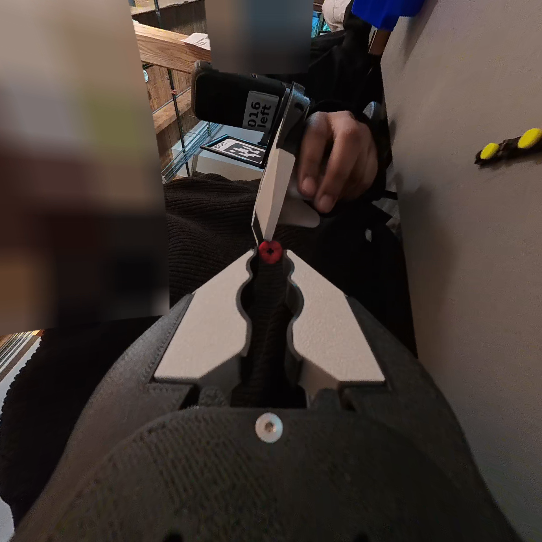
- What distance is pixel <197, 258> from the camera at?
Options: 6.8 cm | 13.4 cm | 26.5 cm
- 26.5 cm
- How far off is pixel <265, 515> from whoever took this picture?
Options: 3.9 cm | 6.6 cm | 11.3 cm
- 3.9 cm
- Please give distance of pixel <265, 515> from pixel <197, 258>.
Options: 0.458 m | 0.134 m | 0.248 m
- 0.248 m
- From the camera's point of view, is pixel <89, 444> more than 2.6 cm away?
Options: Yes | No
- Yes
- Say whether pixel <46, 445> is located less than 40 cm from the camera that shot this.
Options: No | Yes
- Yes
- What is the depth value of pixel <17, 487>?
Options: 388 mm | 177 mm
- 177 mm
